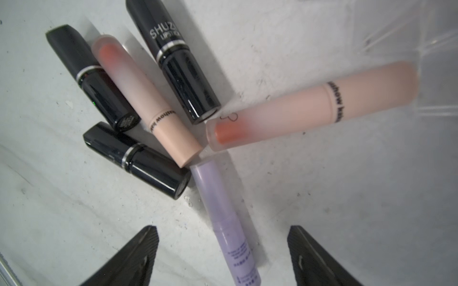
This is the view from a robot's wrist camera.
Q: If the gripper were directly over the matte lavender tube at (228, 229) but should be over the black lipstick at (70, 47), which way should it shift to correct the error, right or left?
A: left
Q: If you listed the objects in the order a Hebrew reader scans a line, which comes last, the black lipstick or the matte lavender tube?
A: the black lipstick
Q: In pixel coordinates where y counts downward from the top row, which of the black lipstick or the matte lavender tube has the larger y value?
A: the matte lavender tube
